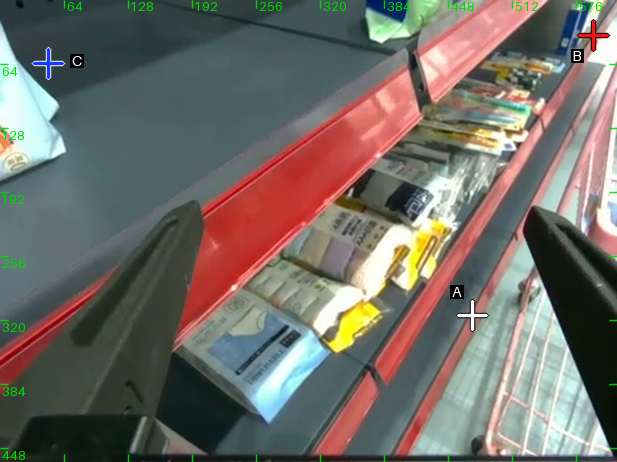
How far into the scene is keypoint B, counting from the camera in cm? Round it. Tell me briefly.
That's 144cm.
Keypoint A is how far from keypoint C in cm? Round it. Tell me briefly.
I'd say 103cm.
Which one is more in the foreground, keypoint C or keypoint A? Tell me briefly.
Keypoint C, I think.
